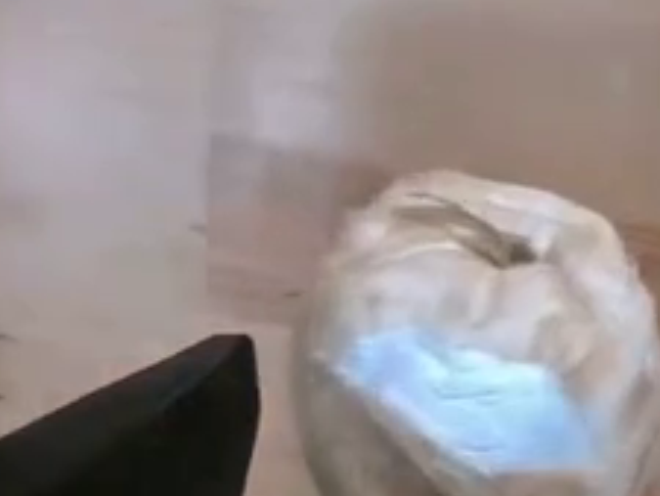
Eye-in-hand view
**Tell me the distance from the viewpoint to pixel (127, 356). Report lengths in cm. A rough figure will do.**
14 cm

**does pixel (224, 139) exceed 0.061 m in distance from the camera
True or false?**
true

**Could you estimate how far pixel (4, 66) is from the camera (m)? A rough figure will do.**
0.13 m

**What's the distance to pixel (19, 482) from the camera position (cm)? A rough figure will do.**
8 cm

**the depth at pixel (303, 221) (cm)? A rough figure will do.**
12 cm

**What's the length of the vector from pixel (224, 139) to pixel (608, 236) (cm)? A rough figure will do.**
5 cm

